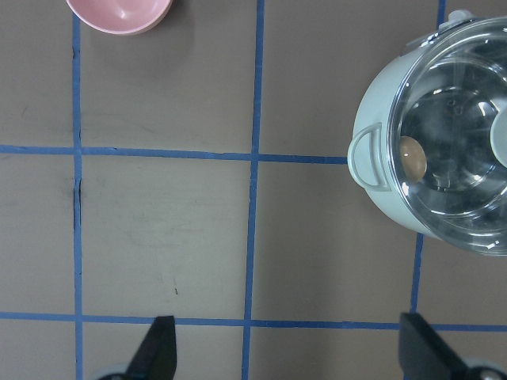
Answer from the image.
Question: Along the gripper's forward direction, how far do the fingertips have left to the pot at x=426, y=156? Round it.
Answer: It's 32 cm.

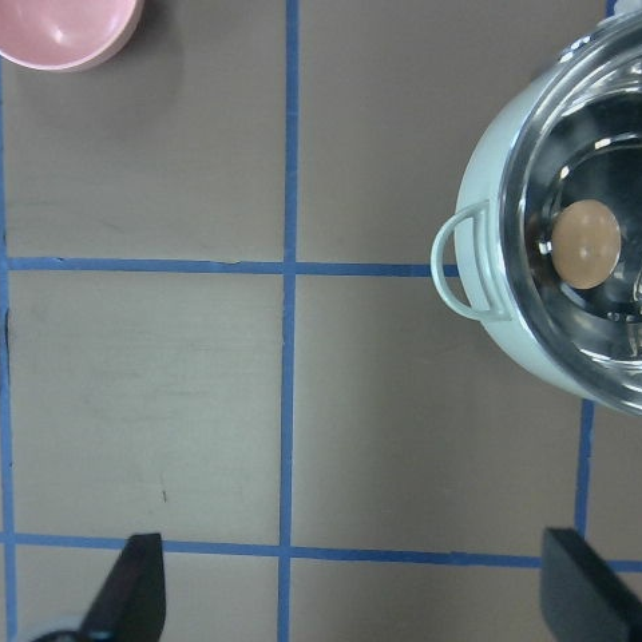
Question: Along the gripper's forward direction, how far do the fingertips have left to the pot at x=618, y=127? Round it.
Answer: It's 28 cm.

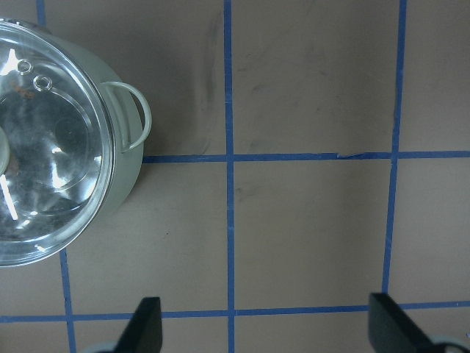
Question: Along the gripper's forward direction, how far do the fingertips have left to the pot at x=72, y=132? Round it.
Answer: It's 27 cm.

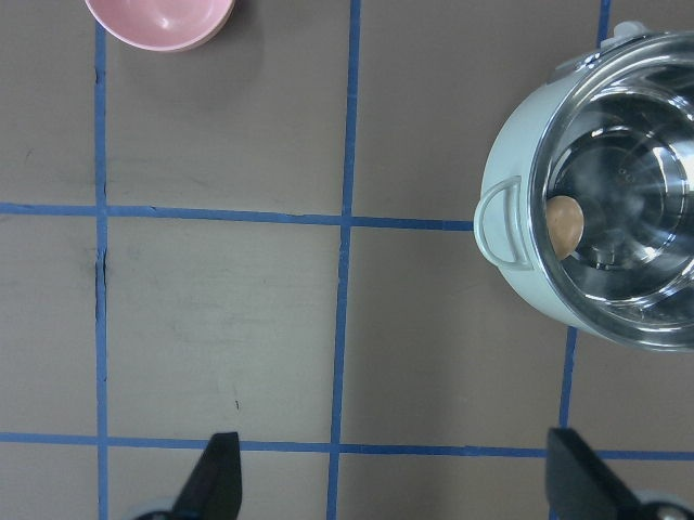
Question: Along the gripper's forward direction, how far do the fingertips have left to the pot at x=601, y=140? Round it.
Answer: It's 32 cm.

